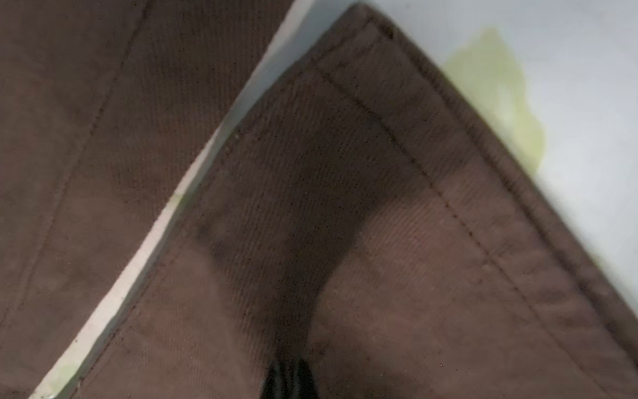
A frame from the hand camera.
[INFO] the surface at (386, 142) camera distance (inches): 4
[INFO] depth of the surface at (42, 363) (inches): 6
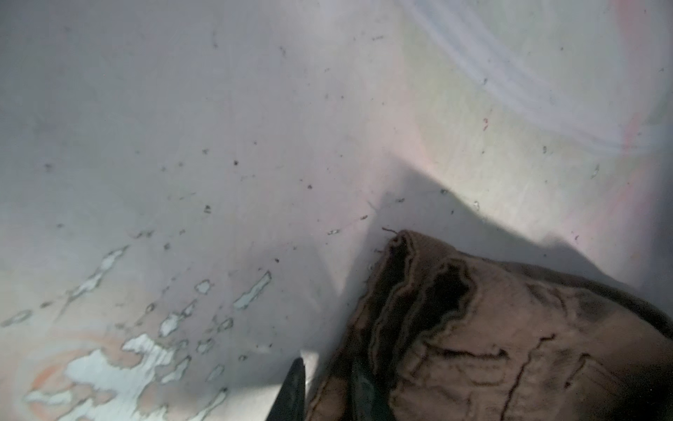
[INFO] the surface at (161, 117) camera distance (inches): 3
[INFO] depth of the surface at (155, 253) (inches): 3
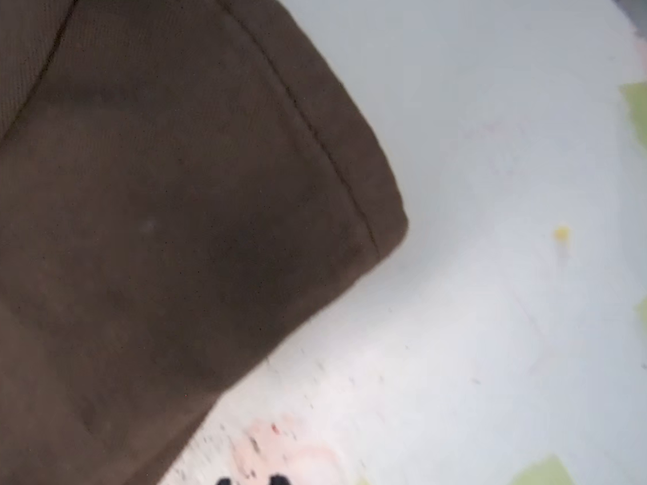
[INFO] the surface at (597, 23) camera distance (inches): 6
[INFO] depth of the surface at (167, 443) (inches): 5
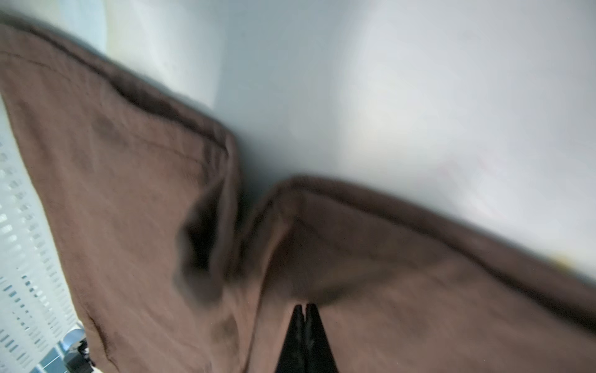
[INFO] the surface at (216, 93) camera distance (inches): 3
[INFO] depth of the surface at (342, 177) (inches): 3
